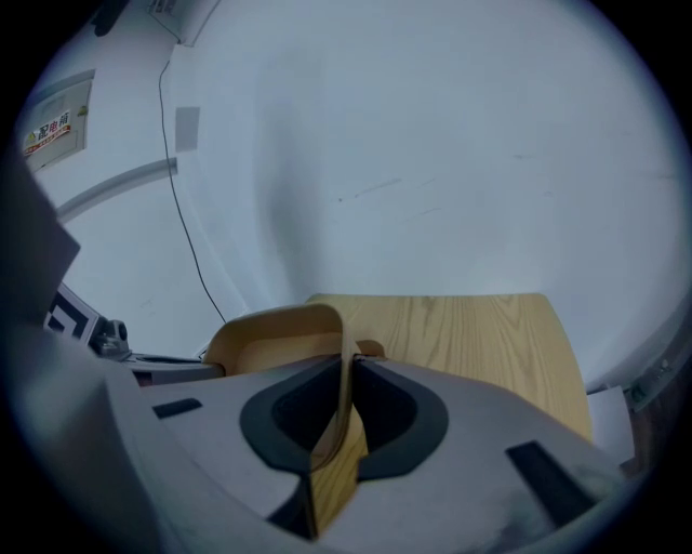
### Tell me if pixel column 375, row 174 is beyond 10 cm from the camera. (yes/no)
Yes

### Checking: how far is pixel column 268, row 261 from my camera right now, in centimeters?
About 56.9 cm

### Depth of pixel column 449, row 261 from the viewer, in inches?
About 10.9 in

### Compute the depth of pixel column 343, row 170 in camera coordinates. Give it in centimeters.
About 28.4 cm

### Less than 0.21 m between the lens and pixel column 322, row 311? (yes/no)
Yes

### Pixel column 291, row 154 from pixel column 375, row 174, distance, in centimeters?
About 21.0 cm

